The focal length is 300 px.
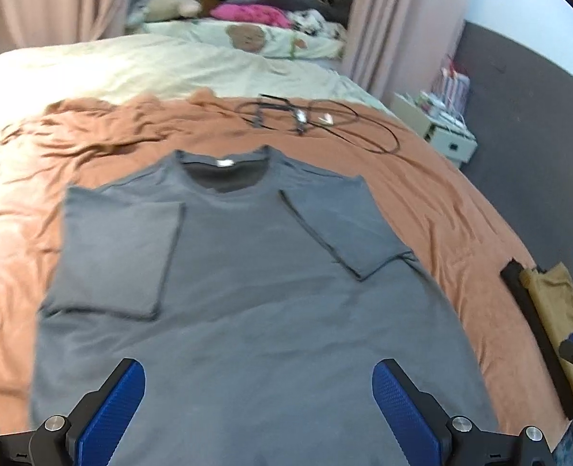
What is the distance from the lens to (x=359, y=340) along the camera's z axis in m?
0.329

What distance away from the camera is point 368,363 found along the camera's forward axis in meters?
0.306

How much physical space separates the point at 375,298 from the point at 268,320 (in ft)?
0.504

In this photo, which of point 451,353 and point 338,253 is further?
point 338,253

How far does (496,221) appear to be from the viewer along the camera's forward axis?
68.0 centimetres

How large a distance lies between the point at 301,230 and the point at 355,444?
1.015ft

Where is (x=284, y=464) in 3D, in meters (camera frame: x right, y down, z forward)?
(0.004, 0.210, 0.210)

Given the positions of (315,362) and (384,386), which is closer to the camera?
(384,386)

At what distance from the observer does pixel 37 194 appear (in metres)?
0.385

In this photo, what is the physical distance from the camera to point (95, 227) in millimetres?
360

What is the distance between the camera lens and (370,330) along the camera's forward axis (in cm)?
34.1

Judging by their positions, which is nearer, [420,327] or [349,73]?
[420,327]

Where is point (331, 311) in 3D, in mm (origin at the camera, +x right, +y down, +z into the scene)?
(57, 95, 352)

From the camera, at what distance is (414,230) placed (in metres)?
0.519

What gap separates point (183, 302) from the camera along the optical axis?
1.037 feet

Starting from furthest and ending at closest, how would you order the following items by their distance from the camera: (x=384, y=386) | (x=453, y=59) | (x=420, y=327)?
(x=453, y=59) > (x=420, y=327) > (x=384, y=386)

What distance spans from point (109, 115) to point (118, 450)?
673 mm

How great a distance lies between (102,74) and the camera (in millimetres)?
660

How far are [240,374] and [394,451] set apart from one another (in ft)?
0.620

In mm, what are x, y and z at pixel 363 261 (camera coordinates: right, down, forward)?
(114, 39, 428)

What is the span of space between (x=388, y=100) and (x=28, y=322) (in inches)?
73.17

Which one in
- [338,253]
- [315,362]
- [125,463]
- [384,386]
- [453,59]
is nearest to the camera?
[384,386]

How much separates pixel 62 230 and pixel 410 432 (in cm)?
45.3
